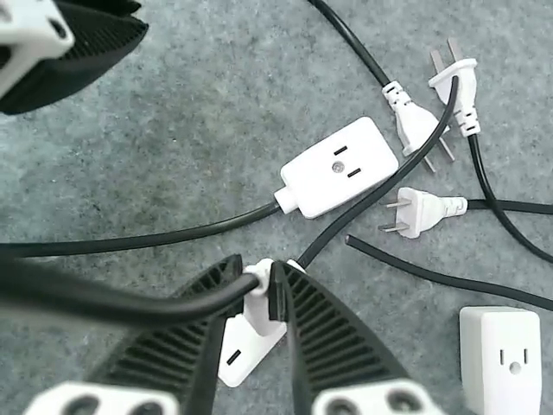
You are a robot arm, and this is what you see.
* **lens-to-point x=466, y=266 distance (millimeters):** 205
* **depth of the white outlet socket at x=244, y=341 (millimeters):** 164
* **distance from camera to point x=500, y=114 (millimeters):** 228
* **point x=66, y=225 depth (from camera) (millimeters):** 178
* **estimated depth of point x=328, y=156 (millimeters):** 181
